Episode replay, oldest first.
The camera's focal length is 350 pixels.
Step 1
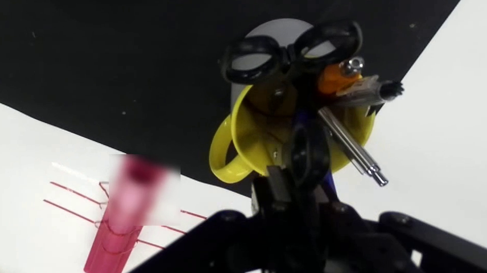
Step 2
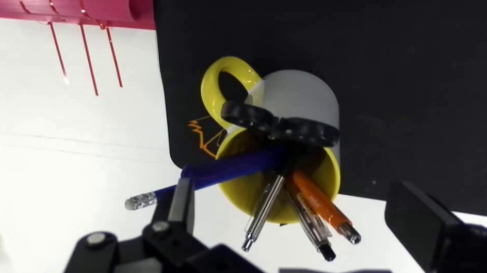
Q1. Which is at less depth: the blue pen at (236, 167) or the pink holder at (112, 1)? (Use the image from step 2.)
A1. blue pen

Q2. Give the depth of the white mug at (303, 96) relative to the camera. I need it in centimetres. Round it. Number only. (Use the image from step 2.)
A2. 26

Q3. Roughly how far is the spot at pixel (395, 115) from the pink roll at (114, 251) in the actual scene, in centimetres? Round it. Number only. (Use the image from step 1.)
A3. 31

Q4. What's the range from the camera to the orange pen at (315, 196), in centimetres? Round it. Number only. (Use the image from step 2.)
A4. 23

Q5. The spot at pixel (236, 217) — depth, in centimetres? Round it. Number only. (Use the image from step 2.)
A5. 39

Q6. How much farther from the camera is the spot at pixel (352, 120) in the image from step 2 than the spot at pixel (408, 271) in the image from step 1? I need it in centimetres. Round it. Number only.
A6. 22

